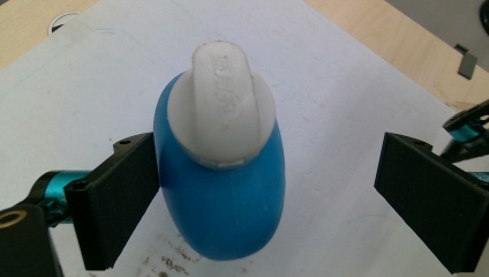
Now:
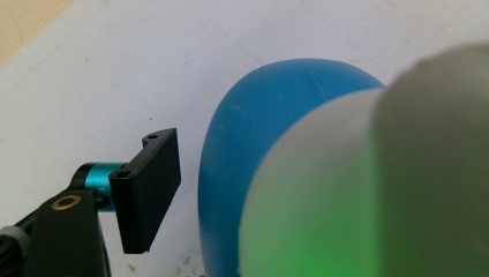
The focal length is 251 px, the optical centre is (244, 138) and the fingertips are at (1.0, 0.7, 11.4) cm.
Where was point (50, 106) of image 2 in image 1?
[11, 133]
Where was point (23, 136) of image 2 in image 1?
out of view
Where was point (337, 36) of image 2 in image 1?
[261, 68]
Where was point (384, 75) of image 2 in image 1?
[297, 97]
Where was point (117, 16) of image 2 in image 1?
[78, 56]
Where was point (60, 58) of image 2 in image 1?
[22, 91]
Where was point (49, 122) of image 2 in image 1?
[9, 148]
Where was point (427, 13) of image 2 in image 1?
[322, 52]
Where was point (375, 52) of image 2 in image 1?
[289, 79]
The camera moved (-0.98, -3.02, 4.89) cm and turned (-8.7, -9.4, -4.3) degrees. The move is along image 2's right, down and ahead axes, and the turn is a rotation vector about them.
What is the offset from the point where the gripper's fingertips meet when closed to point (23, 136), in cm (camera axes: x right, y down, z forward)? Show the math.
Same point in image 1: out of view, so can't triangulate
Depth ≈ 21.8 cm
Right of the camera ≈ -19.4 cm
Down from the camera ≈ -0.2 cm
Offset = (right, down, depth) − fingertips = (-19.4, -0.2, 21.8) − (1.0, 0.7, 11.4) = (-20.4, -0.9, 10.4) cm
Between the fingers? no
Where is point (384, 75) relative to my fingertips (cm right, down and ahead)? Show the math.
Same point in image 1: (297, 97)
Lens distortion: small
Without the rotation = (297, 97) rotated by (8.7, 9.4, 4.3) degrees = (350, 59)
Shift in x = 350 − 384 = -34 px
Pixels from centre = 350 − 244 = 106 px
Depth = (focal length × move right − pixels from centre × move ahead) ÷ shift = (251 × (-0.98) − 106 × 4.89) ÷ (-34) = (-245.98 − 518.34) ÷ (-34) = -764.32 ÷ (-34) = 22.5 cm
Right of the camera ≈ 12.7 cm
Down from the camera ≈ -5.7 cm
Offset = (right, down, depth) − fingertips = (12.7, -5.7, 22.5) − (1.0, 0.7, 11.4) = (11.7, -6.4, 11.1) cm
Between the fingers? no
